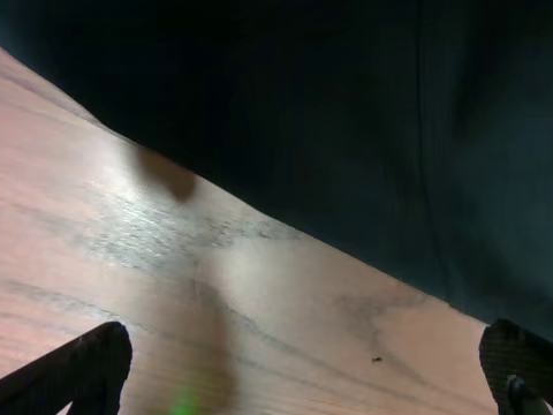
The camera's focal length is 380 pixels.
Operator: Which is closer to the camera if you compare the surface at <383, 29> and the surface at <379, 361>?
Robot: The surface at <383, 29>
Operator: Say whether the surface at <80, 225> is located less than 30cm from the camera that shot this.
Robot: Yes
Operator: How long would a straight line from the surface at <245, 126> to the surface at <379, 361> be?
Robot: 13.7cm
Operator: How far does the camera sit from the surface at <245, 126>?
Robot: 11.9cm
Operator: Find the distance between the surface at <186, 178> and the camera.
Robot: 12.6cm
